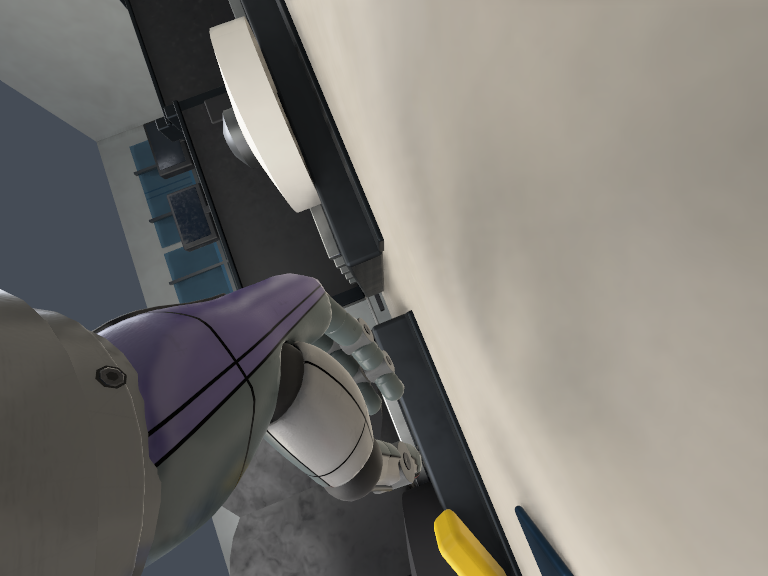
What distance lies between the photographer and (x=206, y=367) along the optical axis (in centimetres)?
6.1

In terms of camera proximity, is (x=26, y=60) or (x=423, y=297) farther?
(x=26, y=60)

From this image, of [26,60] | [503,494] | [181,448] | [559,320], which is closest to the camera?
[181,448]

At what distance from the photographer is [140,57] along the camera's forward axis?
12.981ft

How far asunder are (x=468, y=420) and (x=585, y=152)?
377mm

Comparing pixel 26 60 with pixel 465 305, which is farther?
pixel 26 60

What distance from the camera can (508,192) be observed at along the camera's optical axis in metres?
0.10

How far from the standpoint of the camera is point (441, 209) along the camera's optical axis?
168 mm

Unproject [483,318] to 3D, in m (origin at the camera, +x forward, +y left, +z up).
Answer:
(0.171, -0.055, -0.017)

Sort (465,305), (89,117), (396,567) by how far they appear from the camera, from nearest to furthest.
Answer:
1. (465,305)
2. (396,567)
3. (89,117)

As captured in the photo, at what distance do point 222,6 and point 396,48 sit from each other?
1991mm

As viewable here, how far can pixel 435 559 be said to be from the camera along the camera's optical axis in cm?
48.3

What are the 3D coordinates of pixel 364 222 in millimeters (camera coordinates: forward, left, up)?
(619, 39, 131)

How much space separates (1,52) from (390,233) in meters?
5.72

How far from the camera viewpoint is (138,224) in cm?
464.9

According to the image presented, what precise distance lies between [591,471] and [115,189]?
6.40 m

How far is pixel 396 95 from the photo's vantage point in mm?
167

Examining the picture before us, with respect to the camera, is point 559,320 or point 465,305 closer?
point 559,320

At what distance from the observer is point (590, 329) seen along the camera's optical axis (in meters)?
0.09

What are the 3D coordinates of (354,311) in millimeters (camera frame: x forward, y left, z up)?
(4468, 425, -339)

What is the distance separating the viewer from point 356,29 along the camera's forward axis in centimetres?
19.1

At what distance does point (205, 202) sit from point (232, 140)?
3040 millimetres

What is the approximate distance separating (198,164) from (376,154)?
1289 mm
